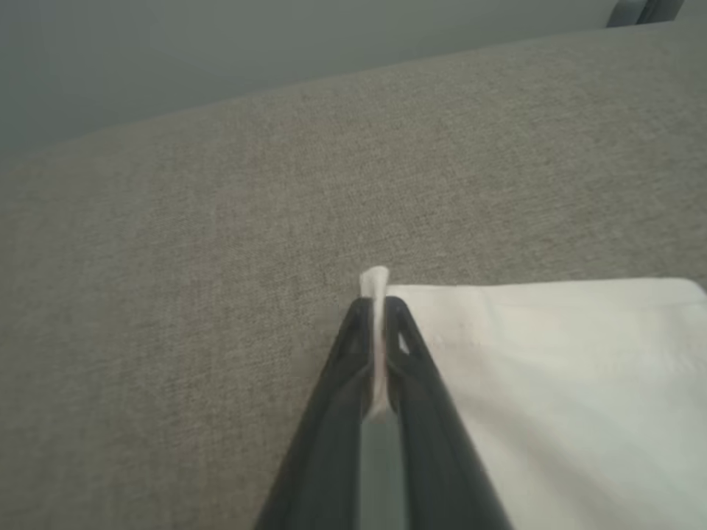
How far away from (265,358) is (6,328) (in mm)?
80

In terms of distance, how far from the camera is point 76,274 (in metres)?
0.119

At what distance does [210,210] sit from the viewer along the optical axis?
0.421ft

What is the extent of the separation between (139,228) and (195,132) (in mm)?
49

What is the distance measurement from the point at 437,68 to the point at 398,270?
4.29 inches

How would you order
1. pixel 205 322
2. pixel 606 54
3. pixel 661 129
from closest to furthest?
pixel 205 322 < pixel 661 129 < pixel 606 54

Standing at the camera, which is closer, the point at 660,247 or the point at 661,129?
the point at 660,247

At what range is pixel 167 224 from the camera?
0.416 feet

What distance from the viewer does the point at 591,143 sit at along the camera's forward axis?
0.429 ft

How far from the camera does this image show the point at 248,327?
0.342 ft

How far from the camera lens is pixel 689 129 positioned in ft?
0.431

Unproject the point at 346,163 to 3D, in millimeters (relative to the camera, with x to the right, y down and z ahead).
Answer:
(-2, -37, 135)

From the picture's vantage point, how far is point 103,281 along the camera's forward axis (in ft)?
0.383

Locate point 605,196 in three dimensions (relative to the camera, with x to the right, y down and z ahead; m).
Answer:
(0.087, -0.024, 0.117)

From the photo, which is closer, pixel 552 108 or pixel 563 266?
pixel 563 266

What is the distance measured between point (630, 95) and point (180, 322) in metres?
0.194

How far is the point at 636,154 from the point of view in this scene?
0.414 ft

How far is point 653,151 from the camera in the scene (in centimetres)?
12.7

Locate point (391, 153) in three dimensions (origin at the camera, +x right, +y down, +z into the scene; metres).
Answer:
(0.015, -0.042, 0.136)

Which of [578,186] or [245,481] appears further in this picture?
[578,186]

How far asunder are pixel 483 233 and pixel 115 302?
115 millimetres

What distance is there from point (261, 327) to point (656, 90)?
0.619 ft

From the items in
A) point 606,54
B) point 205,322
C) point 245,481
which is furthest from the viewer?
point 606,54
